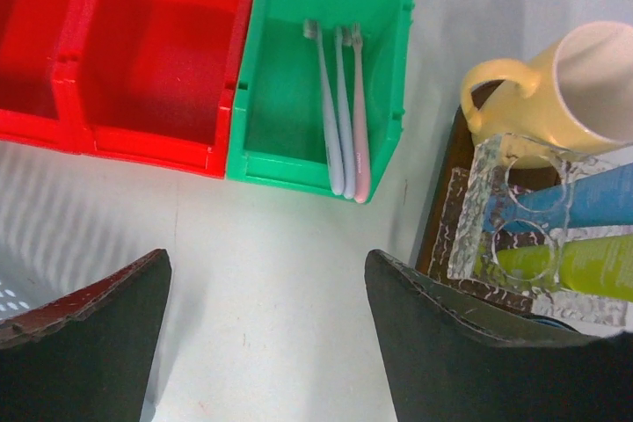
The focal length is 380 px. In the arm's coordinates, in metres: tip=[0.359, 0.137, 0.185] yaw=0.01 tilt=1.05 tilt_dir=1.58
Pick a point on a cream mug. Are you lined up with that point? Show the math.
Cream mug: at (584, 69)
Spot straight below the gripper: (267, 266)
Gap right in the image ≈ 0.224 m
Gap up in the image ≈ 0.135 m
Image right, in the arm's axes = (cos(yaw), sin(yaw)) = (cos(0.01), sin(0.01)) = (1.000, 0.010)
Image up, in the arm's axes = (-sin(yaw), cos(yaw)) = (-0.010, 1.000)
Move = gap right × image right + gap up × image up = 0.224 × (1.000, 0.010) + 0.135 × (-0.010, 1.000) = (0.223, 0.137) m
New position = tip + move = (0.359, 0.137) + (0.223, 0.137) = (0.582, 0.274) m
Distance to move = √(0.223² + 0.137²) = 0.262 m
Lined up (within 0.02 m)? 0.262 ≥ 0.02, so no
